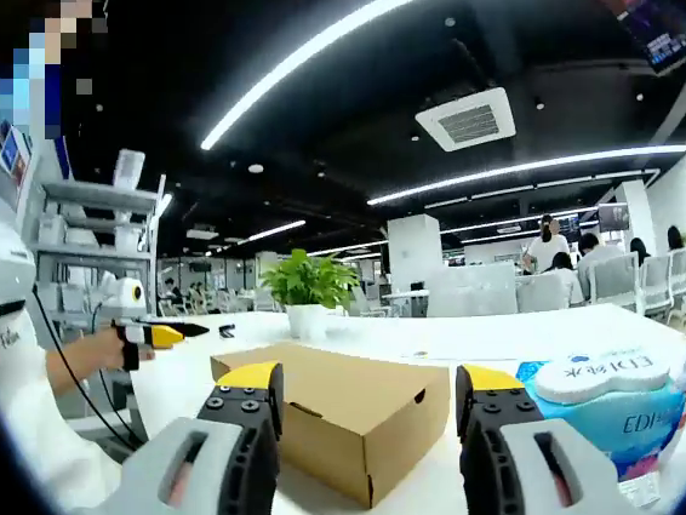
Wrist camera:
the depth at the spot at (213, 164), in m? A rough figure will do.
3.2
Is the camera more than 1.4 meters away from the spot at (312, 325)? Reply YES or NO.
NO.
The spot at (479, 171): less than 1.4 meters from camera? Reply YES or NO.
NO.
